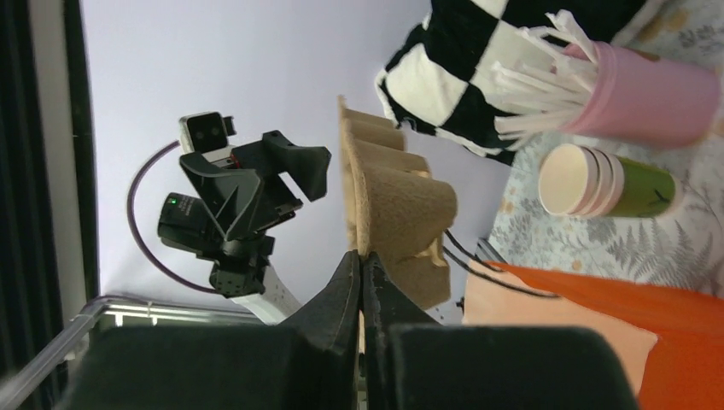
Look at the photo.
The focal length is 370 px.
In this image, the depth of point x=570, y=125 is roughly 44 centimeters.
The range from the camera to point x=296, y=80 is 78 centimeters.
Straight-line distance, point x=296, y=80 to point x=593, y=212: 61 centimeters.
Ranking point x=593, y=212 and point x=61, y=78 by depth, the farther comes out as point x=61, y=78.
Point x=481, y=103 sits 66 centimeters from the camera.
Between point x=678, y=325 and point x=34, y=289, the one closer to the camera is point x=678, y=325.
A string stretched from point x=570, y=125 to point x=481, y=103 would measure 24 centimeters.
